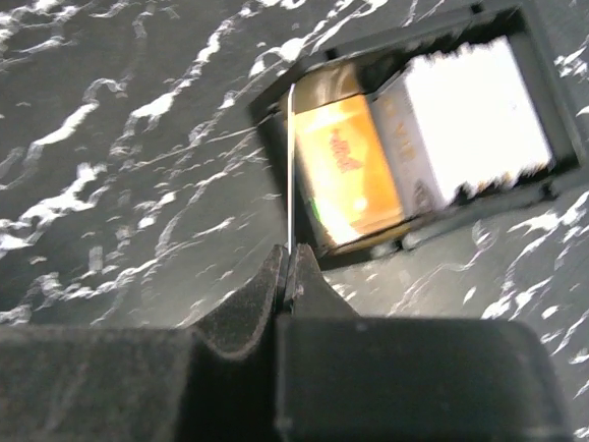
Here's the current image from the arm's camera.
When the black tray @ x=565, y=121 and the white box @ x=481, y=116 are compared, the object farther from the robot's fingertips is the black tray.
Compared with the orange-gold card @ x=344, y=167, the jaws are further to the left in the image.
